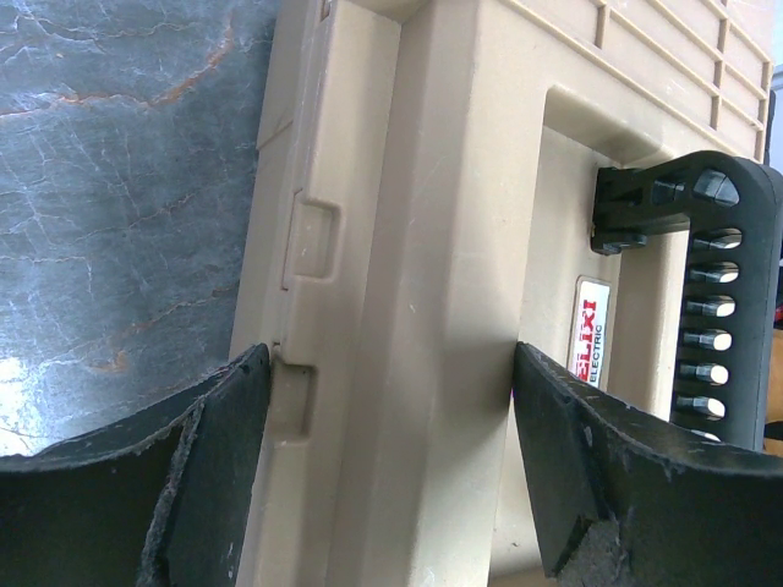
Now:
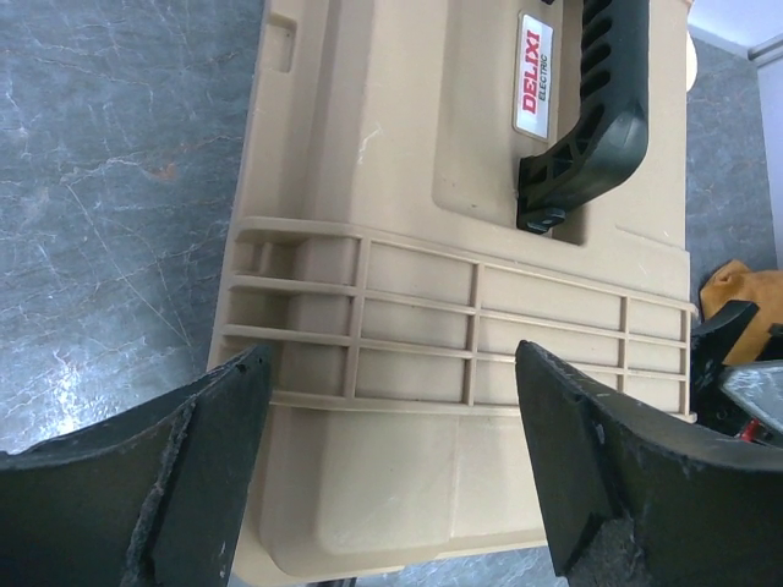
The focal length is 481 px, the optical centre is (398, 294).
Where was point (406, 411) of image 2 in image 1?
out of view
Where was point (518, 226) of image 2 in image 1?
hidden
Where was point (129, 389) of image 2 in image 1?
out of view
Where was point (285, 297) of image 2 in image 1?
out of view
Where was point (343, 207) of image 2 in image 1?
out of view
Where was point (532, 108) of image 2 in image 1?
hidden
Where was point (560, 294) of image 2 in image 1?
out of view
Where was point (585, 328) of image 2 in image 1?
out of view
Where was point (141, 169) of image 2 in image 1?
[84, 366]
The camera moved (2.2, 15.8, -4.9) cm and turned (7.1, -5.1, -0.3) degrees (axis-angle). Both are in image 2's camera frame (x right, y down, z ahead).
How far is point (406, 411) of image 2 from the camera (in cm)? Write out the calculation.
Same point in image 1: out of view, so can't triangulate
Depth ~ 16.3 cm
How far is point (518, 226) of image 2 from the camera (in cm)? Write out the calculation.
Same point in image 1: hidden, so can't triangulate
Depth ~ 22.2 cm
